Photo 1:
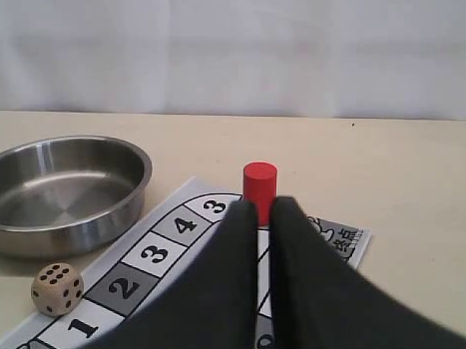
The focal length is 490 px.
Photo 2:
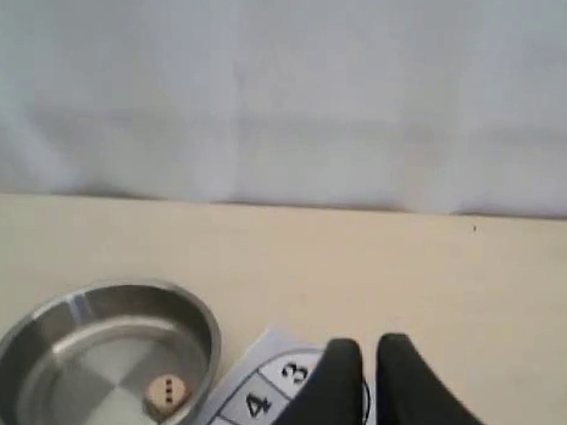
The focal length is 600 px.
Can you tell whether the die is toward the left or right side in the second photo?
left
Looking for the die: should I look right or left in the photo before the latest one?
left
